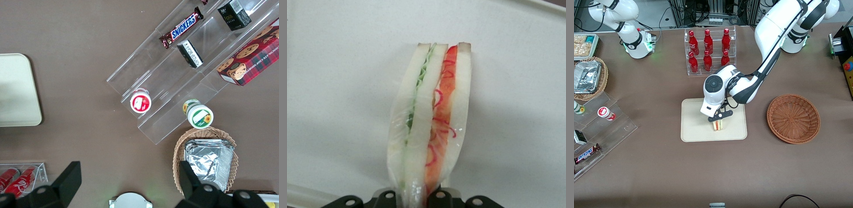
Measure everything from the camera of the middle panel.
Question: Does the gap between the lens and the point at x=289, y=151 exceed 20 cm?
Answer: yep

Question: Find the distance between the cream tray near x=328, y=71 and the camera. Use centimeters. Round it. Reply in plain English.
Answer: The camera is 22 cm from the cream tray near x=328, y=71.

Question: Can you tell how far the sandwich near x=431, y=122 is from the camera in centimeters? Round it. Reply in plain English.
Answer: Estimated at 15 cm.

